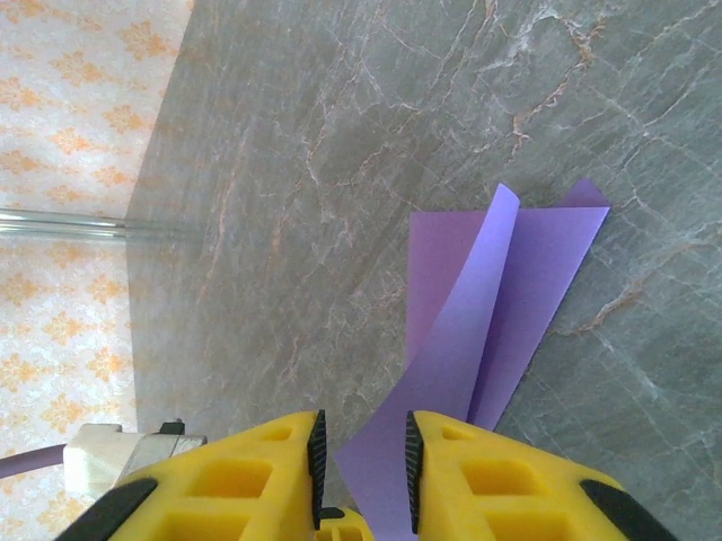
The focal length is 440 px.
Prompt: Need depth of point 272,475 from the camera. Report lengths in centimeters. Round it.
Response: ~7 centimeters.

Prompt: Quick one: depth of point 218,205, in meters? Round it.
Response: ~0.41 meters.

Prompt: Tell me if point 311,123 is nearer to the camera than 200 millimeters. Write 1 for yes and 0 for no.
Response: 0

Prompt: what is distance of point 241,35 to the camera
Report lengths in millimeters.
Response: ~369 millimeters.

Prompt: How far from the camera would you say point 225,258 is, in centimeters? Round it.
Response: ~39 centimeters.

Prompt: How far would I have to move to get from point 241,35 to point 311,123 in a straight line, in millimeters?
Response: ~161 millimeters.

